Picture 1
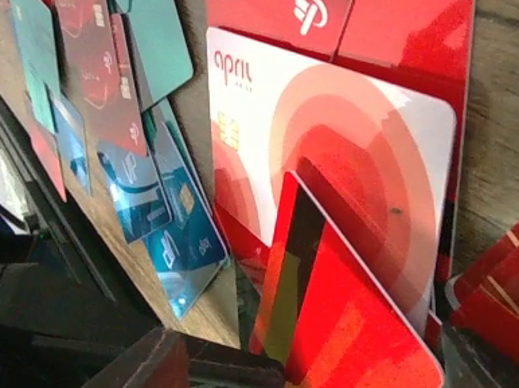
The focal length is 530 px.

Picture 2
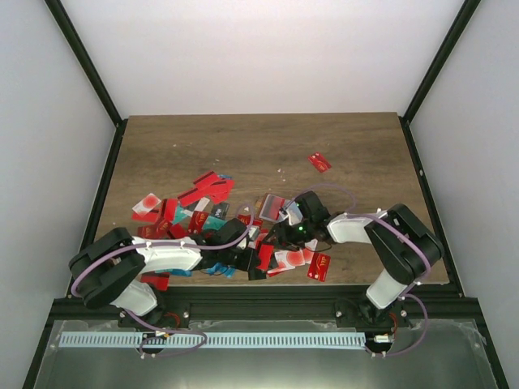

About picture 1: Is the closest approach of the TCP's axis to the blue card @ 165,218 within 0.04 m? Nope.
